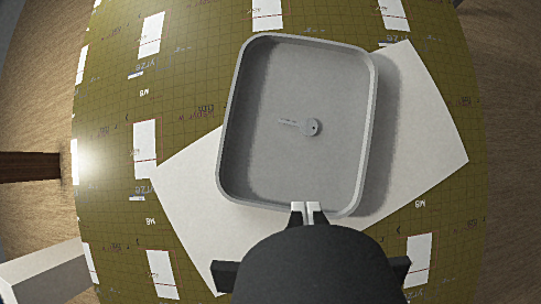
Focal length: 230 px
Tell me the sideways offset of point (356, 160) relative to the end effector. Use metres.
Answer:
right: 0.089 metres
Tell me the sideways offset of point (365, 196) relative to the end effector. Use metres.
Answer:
right: 0.105 metres
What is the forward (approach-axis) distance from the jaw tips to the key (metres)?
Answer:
0.208 metres
